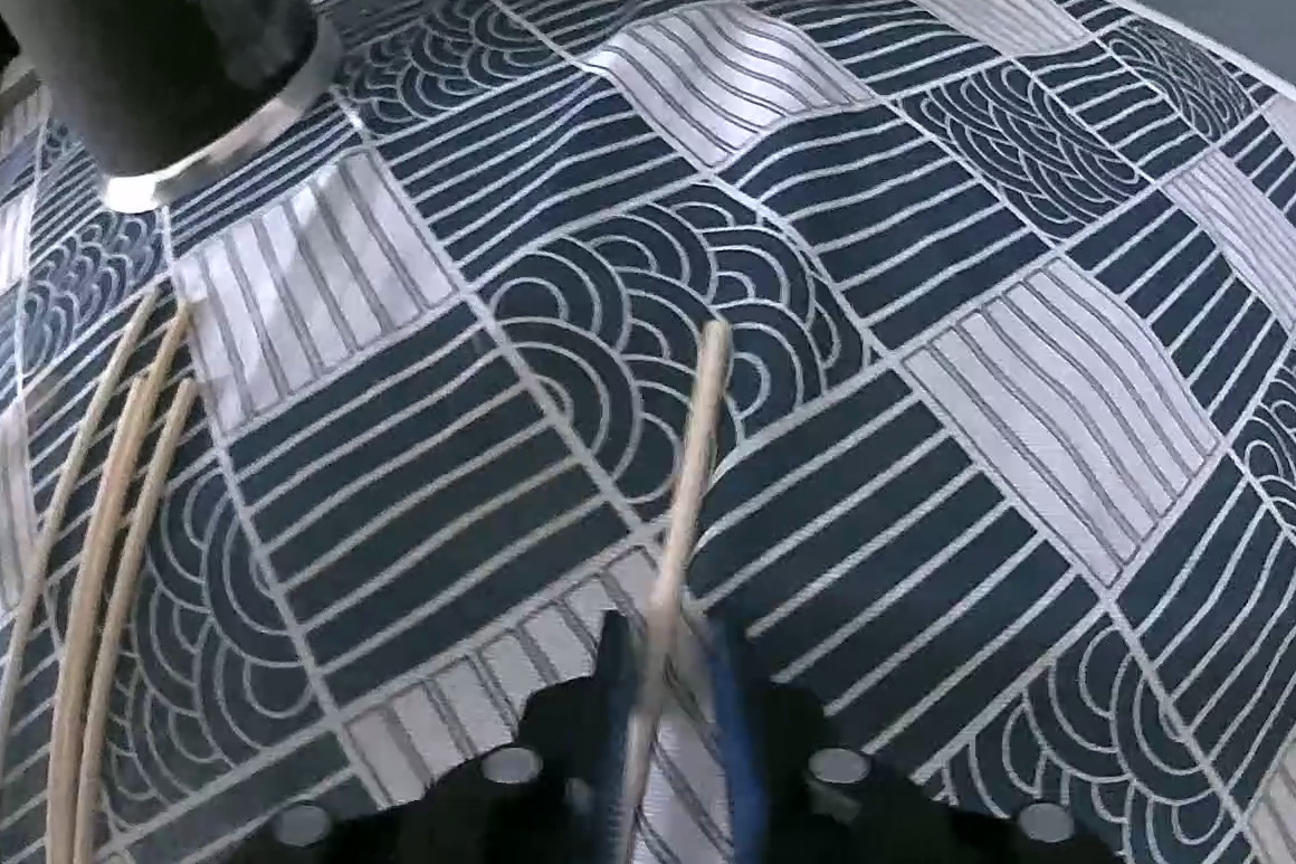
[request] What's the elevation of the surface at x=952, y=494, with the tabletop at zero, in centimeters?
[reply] 0.0 cm.
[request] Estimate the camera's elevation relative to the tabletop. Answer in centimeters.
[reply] 13.5 cm.
